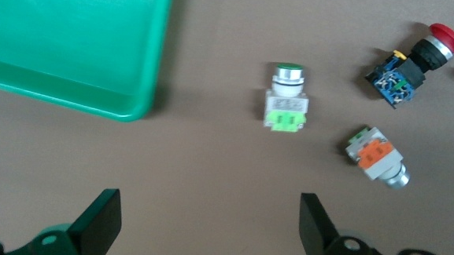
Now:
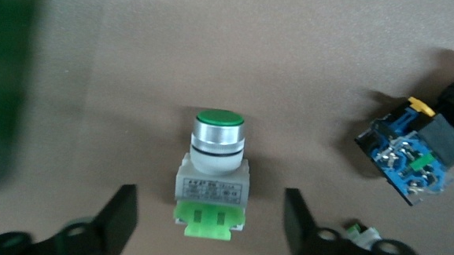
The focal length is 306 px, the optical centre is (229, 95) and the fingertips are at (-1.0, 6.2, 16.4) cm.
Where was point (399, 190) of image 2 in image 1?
[388, 100]
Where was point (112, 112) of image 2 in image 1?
[226, 65]
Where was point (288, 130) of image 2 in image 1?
[326, 73]
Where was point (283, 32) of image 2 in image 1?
[322, 17]
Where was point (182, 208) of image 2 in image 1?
[271, 115]
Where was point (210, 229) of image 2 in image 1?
[286, 126]
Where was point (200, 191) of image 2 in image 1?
[281, 105]
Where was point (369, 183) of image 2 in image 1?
[372, 102]
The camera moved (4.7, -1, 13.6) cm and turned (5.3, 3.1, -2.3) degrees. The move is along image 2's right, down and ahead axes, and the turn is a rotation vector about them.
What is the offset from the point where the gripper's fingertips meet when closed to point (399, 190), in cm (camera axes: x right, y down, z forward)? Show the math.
Same point in image 1: (388, 100)
Lens distortion: small
Corrected for the turn = (388, 100) rotated by (-5.3, -3.1, 2.3) degrees = (368, 134)
Disparity in y = 134 - 190 = -56 px
Pixels from centre = 134 - 95 = 39 px
Depth = (focal length * move down - pixels from centre * move ahead) / disparity = (306 * (-1) - 39 * 13.6) / (-56) = (-306 - 530.4) / (-56) = -836.4 / (-56) = 14.9 cm
Right of the camera = (x - centre x) * depth / focal length = (399 - 229) * 14.9 / 306 = 8.3 cm
Down from the camera = (y - centre y) * depth / focal length = (190 - 95) * 14.9 / 306 = 4.6 cm
Offset = (right, down, depth) - fingertips = (8.3, 4.6, 14.9) - (-1.0, 6.2, 16.4) = (9.3, -1.6, -1.5) cm
Would the fingertips close on that exact spot? no
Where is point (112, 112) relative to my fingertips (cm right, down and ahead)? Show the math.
Same point in image 1: (226, 65)
Lens distortion: small
Corrected for the turn = (226, 65) rotated by (-5.3, -3.1, 2.3) degrees = (210, 93)
Disparity in x = 210 - 112 = 98 px
Pixels from centre = 210 - 229 = -19 px
Depth = (focal length * move right - pixels from centre * move ahead) / disparity = (306 * 4.7 - (-19) * 13.6) / 98 = (1438.2 - (-258.4)) / 98 = 1696.6 / 98 = 17.3 cm
Right of the camera = (x - centre x) * depth / focal length = (112 - 229) * 17.3 / 306 = -6.6 cm
Down from the camera = (y - centre y) * depth / focal length = (112 - 95) * 17.3 / 306 = 1.0 cm
Offset = (right, down, depth) - fingertips = (-6.6, 1.0, 17.3) - (-1.0, 6.2, 16.4) = (-5.6, -5.2, 0.9) cm
Would the fingertips close on that exact spot? no
